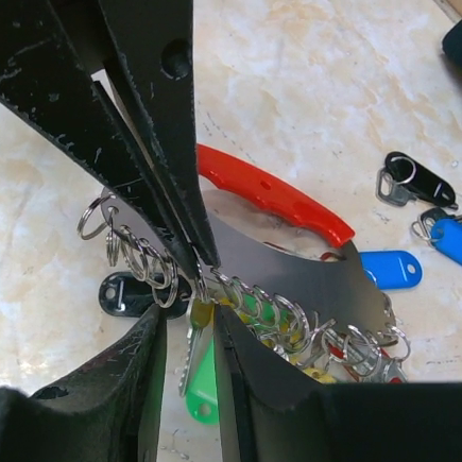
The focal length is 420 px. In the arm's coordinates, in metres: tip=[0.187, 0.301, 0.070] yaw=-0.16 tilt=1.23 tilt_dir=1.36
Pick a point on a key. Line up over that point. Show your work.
Key: pixel (194, 337)
Going straight down, the gripper lands at: (175, 341)
Gap right in the image ≈ 0.009 m
Gap up in the image ≈ 0.002 m
Image right, in the arm's axes = (cos(yaw), sin(yaw)) = (cos(-0.16), sin(-0.16)) = (0.987, -0.159)
Image up, in the arm's axes = (-sin(yaw), cos(yaw)) = (0.159, 0.987)
Move = gap right * image right + gap up * image up = 0.009 * (0.987, -0.159) + 0.002 * (0.159, 0.987) = (0.009, 0.001) m
Goal = tip + move = (0.187, 0.301) + (0.009, 0.001) = (0.196, 0.302) m
Length of the move = sqrt(0.009^2 + 0.001^2) = 0.009 m
Lined up to begin with (within 0.02 m)? 0.009 < 0.02, so yes
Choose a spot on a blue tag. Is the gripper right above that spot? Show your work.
Blue tag: pixel (461, 244)
Going straight down, the gripper lands at: (175, 341)
Gap right in the image ≈ 0.163 m
Gap up in the image ≈ 0.059 m
Image right, in the arm's axes = (cos(yaw), sin(yaw)) = (cos(-0.16), sin(-0.16)) = (0.987, -0.159)
Image up, in the arm's axes = (-sin(yaw), cos(yaw)) = (0.159, 0.987)
Move = gap right * image right + gap up * image up = 0.163 * (0.987, -0.159) + 0.059 * (0.159, 0.987) = (0.170, 0.032) m
Goal = tip + move = (0.187, 0.301) + (0.170, 0.032) = (0.357, 0.333) m
Length of the move = sqrt(0.170^2 + 0.032^2) = 0.173 m
Lined up (within 0.02 m)? 0.173 >= 0.02, so no
